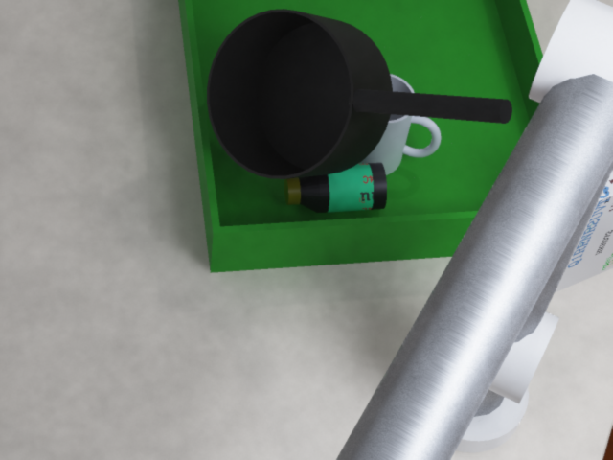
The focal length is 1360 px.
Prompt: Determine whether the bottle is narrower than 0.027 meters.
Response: No.

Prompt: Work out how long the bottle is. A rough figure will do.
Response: 0.1 meters.

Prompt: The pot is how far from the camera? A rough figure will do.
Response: 1.4 meters.

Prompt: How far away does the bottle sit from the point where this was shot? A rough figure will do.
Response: 1.5 meters.

